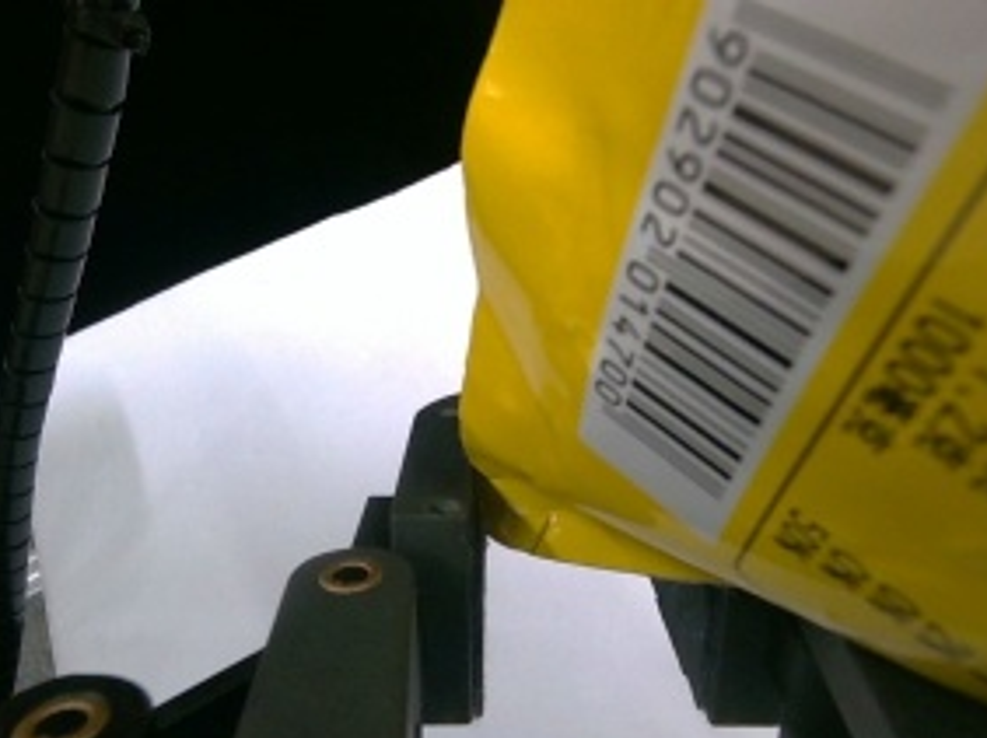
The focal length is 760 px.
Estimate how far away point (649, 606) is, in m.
0.225
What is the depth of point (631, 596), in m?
0.228
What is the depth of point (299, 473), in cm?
28.7
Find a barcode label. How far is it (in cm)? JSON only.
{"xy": [834, 85], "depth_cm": 4.4}
